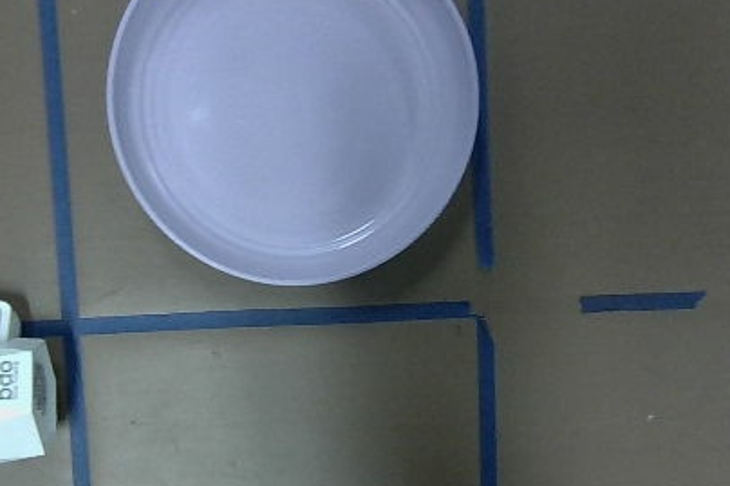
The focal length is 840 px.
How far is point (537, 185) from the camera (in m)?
0.48
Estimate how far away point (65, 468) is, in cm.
49.1
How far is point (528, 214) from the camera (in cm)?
48.3
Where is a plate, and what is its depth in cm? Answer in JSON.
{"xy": [291, 89], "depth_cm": 47.0}
